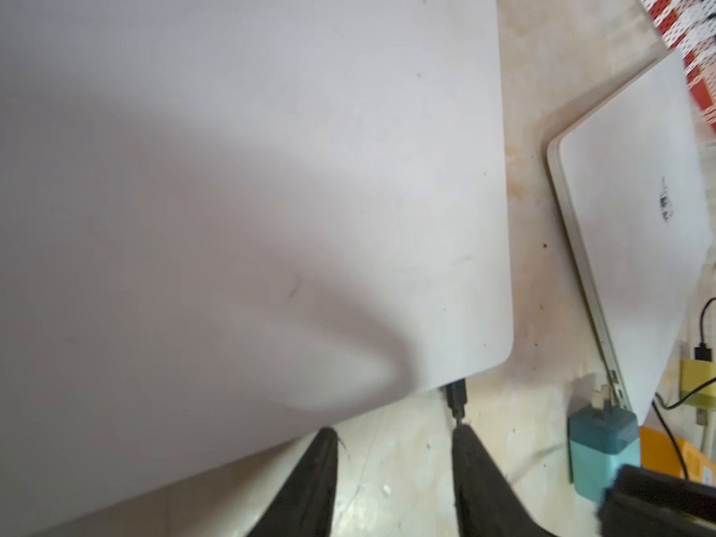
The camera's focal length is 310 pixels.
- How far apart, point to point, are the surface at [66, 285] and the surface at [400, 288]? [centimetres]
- They're about 8.3 cm apart.
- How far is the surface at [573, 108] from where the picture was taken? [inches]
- 7.7 in or so.
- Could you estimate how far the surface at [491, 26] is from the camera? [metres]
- The depth is 0.134 m.
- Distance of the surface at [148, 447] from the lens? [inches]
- Close to 2.9 in.
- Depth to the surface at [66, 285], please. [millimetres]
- It's roughly 69 mm from the lens.
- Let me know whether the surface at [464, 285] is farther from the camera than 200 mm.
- no
